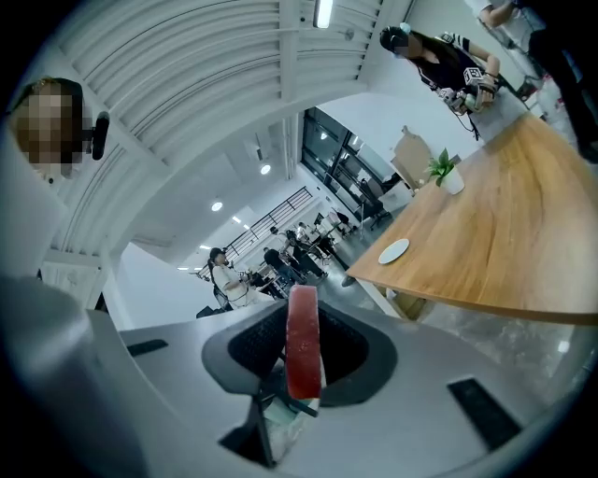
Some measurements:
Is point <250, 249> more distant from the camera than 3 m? yes
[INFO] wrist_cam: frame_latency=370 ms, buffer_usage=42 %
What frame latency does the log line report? The log line reports a frame latency of 370 ms.
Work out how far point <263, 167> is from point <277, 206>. approx. 2.12 m
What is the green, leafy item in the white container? A small potted plant
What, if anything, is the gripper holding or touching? A reddish, elongated block-like object
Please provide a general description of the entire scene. The photo is a tilted, wide-angle view of a large indoor workspace with a white ribbed ceiling and bright lights. A wooden table bearing a plant and a white plate stands on the right, and several people are visible near it and in the background. A reddish, elongated object appears at the gripper in the foreground.
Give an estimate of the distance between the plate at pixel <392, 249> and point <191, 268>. approx. 9.65 m
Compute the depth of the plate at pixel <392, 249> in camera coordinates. approx. 0.60 m
